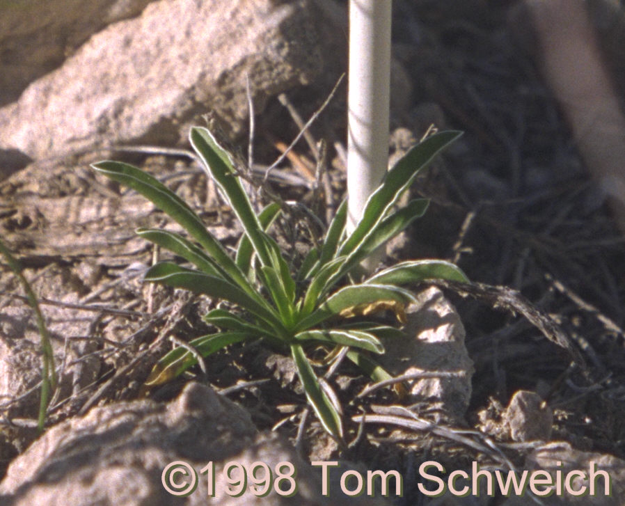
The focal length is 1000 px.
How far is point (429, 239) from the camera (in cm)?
36.3
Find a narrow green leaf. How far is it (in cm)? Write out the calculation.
Location: (173, 212)
Edges: (106, 161), (254, 291)
Size in pixels = √((254 - 106)² + (291 - 161)²) = 197 px
Actual size ≈ 6.0 cm
Depth = focal length × actual size / size in pixels = 1000 × 6.0 / 197 = 30.5 cm
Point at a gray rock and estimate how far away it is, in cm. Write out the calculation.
Location: (433, 358)
Edges: (422, 291), (445, 420)
Size in pixels = √((445 - 422)² + (420 - 291)²) = 131 px
Actual size ≈ 3.9 cm
Depth = focal length × actual size / size in pixels = 1000 × 3.9 / 131 = 29.8 cm
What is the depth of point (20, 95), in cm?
37.8
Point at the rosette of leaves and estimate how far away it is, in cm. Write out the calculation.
Location: (273, 278)
Edges: (137, 230), (463, 280)
Size in pixels = √((463 - 137)² + (280 - 230)²) = 330 px
Actual size ≈ 10.0 cm
Depth = focal length × actual size / size in pixels = 1000 × 10.0 / 330 = 30.3 cm
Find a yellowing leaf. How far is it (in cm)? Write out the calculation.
Location: (376, 310)
Edges: (339, 313), (405, 310)
Size in pixels = √((405 - 339)² + (313 - 310)²) = 66 px
Actual size ≈ 2.0 cm
Depth = focal length × actual size / size in pixels = 1000 × 2.0 / 66 = 30.3 cm
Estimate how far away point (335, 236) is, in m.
0.318
